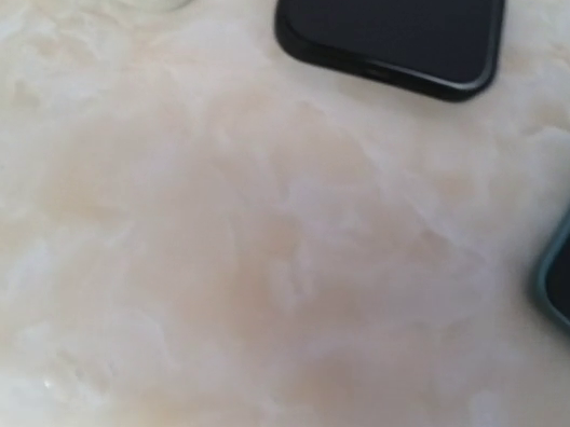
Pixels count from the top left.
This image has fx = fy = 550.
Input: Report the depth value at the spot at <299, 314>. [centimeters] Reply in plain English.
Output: The range from the camera to the spot at <299, 314> is 16.3cm.
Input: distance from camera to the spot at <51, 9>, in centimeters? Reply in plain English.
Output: Along the camera's viewing axis, the spot at <51, 9> is 17.2cm out.
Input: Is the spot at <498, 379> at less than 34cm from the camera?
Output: yes
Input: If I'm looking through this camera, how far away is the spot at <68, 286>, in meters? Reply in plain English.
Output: The distance from the camera to the spot at <68, 286> is 0.158m.
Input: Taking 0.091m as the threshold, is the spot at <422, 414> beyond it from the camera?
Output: yes
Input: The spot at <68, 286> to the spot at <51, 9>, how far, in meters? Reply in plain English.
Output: As the crow flies, the spot at <68, 286> to the spot at <51, 9> is 0.094m.
